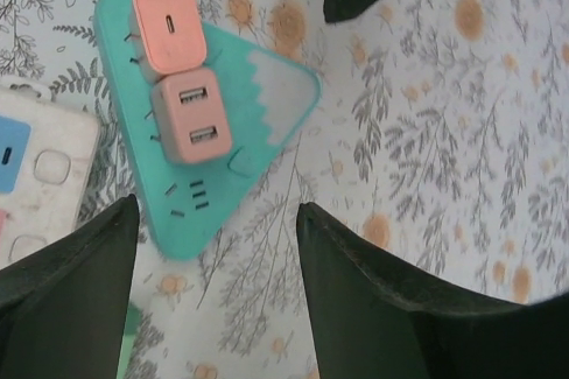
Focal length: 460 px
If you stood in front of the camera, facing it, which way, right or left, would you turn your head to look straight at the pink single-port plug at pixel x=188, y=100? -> right
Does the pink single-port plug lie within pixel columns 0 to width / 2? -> yes
